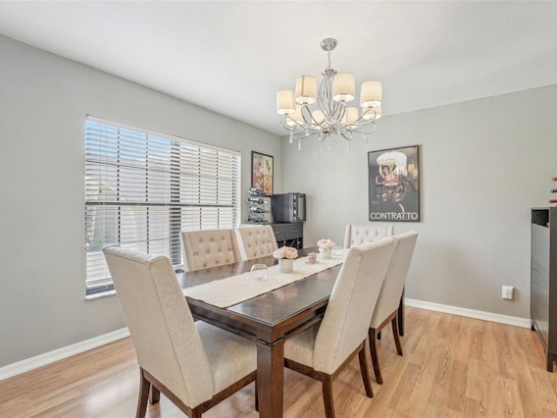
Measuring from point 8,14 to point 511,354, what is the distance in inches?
175

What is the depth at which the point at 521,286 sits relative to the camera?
9.30 ft

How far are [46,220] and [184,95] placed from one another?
1.76m

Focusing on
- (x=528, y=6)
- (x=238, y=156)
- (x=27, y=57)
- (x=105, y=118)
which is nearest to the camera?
(x=528, y=6)

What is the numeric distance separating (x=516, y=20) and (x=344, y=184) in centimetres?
247

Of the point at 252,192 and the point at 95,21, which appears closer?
the point at 95,21

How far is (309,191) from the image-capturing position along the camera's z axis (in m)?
4.37

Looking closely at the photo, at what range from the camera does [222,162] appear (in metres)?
3.81

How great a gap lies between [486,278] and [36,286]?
13.9ft

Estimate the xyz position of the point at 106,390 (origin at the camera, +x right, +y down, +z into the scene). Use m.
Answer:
(-1.14, 1.21, 1.92)

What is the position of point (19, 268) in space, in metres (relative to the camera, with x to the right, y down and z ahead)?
(-1.92, 0.44, 2.17)

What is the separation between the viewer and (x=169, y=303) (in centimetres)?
109

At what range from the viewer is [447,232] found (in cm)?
323

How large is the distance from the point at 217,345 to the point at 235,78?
2.28 metres

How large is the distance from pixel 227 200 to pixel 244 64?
75.0 inches

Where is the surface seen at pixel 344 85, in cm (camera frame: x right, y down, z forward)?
(45, -83, 189)

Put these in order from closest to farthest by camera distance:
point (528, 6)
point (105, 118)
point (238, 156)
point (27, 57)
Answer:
point (528, 6), point (27, 57), point (105, 118), point (238, 156)

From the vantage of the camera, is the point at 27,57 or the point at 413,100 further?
the point at 413,100

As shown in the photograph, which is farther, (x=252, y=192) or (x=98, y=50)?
(x=252, y=192)

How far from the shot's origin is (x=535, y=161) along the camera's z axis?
2.76 metres

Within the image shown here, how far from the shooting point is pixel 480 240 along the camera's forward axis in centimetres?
304

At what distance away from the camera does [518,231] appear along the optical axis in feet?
9.31

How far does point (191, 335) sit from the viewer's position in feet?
3.82
